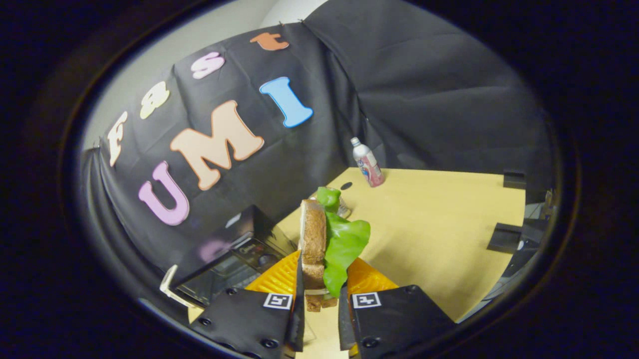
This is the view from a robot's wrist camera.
Which is nearer in depth, the point at (422, 168) or the point at (216, 165)? Answer: point at (216, 165)
The point at (278, 146) or the point at (408, 272), farther from camera? Answer: point at (278, 146)
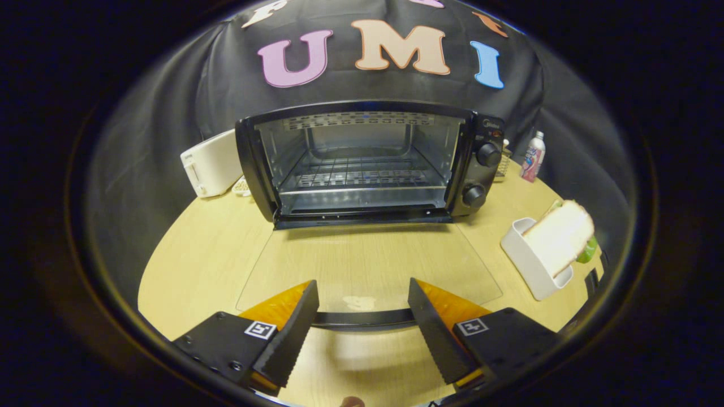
Which is nearer in depth, the point at (404, 268) or the point at (455, 100)? Answer: point at (404, 268)
The point at (323, 183) or the point at (400, 166), farther from camera? Answer: point at (400, 166)
